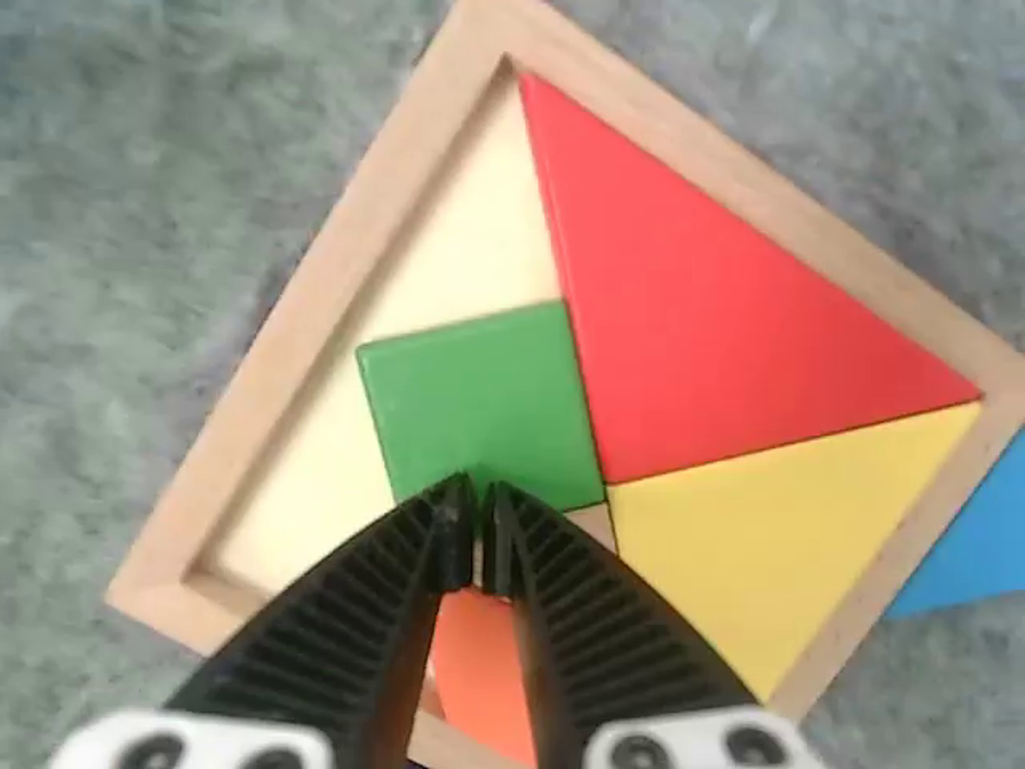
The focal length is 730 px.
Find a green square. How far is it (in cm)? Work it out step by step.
Location: (482, 402)
Opposite edges: (379, 442), (584, 400)
Span in the image = √((584 − 379)² + (442 − 400)²) = 209 px
Physical span ≈ 3.5 cm
Distance from the camera = focal length × physical span ÷ span in the image = 730 × 3.5 ÷ 209 = 12.2 cm
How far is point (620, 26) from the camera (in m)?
0.123
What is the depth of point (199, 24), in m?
0.118
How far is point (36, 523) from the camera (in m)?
0.130
